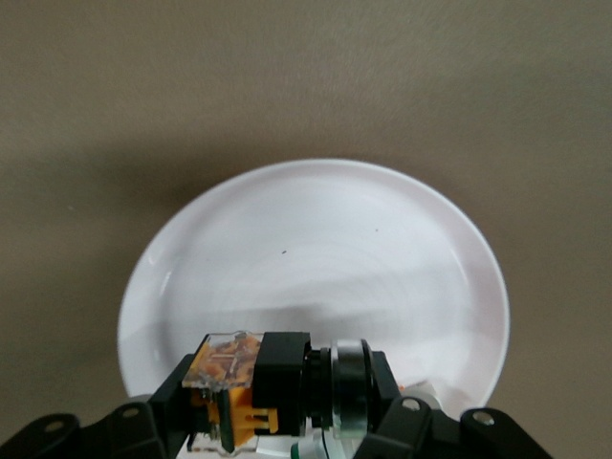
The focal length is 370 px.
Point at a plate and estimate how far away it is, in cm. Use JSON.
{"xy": [335, 249], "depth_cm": 17.6}
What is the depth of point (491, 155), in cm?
17.4
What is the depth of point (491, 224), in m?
0.184
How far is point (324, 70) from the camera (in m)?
0.158
